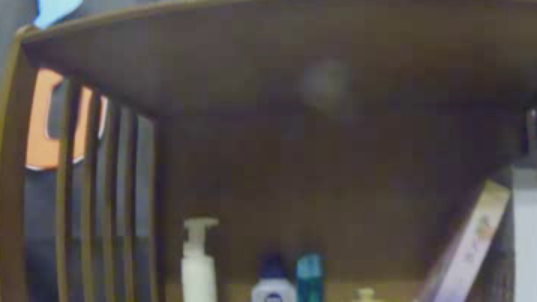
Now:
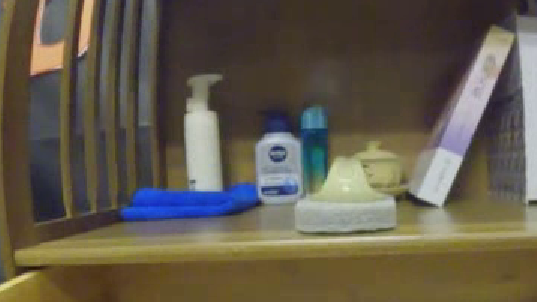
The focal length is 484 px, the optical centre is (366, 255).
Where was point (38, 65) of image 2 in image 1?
[34, 164]
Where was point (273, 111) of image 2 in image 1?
[269, 256]
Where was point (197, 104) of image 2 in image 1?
[193, 248]
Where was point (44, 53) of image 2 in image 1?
[41, 150]
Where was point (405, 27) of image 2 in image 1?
[403, 163]
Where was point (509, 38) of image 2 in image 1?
[504, 196]
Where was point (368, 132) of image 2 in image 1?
[362, 279]
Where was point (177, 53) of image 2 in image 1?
[174, 177]
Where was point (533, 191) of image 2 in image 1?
out of view
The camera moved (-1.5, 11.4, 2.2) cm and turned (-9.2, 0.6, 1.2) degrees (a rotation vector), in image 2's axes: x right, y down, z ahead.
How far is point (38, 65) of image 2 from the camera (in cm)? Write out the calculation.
Match in image 1: (34, 164)
Lens distortion: too large to triangulate
Estimated depth ≈ 83.4 cm
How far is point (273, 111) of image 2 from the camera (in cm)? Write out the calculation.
Match in image 1: (269, 256)
Lens distortion: too large to triangulate
Estimated depth ≈ 60.0 cm
